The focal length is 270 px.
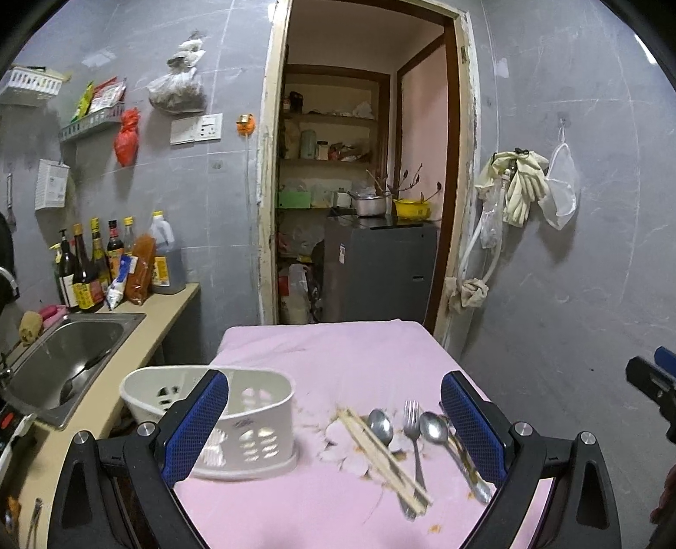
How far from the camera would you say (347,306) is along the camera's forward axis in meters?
1.370

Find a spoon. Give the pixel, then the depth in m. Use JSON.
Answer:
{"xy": [380, 425], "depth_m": 0.318}

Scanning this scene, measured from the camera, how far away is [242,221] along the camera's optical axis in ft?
2.573

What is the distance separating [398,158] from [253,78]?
1.437 metres

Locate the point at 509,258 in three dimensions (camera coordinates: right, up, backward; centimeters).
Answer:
(61.9, 7.3, -82.8)

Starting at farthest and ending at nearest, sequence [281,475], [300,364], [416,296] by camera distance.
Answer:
[416,296] → [300,364] → [281,475]

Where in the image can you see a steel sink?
(66, 356)

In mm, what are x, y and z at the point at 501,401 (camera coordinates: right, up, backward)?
(631, -471, -799)

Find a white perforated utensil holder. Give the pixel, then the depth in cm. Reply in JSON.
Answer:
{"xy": [235, 421], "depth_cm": 19.9}

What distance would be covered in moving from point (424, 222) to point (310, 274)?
2.976 ft

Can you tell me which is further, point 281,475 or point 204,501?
point 281,475

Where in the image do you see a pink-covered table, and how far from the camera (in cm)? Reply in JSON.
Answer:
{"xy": [322, 356], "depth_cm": 48.3}

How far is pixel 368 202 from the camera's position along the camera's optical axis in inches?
60.30

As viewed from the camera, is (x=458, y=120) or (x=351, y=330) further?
(x=458, y=120)

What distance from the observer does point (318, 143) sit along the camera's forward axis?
1.953m

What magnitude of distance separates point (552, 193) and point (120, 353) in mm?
1118

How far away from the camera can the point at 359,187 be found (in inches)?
84.78

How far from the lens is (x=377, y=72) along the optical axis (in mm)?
1720

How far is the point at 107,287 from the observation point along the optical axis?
62.5 cm

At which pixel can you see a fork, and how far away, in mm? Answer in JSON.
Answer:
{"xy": [412, 429], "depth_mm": 329}

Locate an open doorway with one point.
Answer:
[361,191]

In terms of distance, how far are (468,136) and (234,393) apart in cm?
106.0

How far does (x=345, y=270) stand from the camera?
133.5 cm
